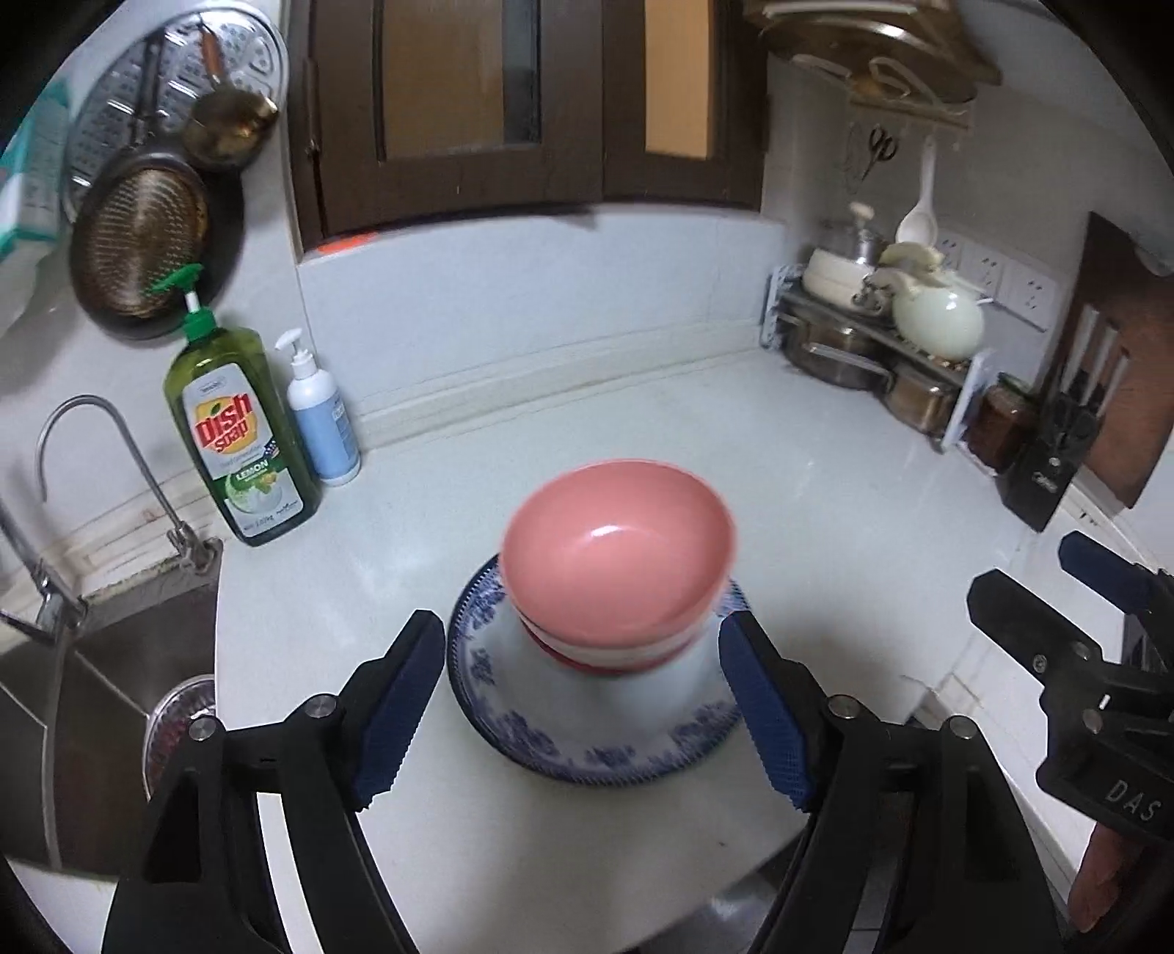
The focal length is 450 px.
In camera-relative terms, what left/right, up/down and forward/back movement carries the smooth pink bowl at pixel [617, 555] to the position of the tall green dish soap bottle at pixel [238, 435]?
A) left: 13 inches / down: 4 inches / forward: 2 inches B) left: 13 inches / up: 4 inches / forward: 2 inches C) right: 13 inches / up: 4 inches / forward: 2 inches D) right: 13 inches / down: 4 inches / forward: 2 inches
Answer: B
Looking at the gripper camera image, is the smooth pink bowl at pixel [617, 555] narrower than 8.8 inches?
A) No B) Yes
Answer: B
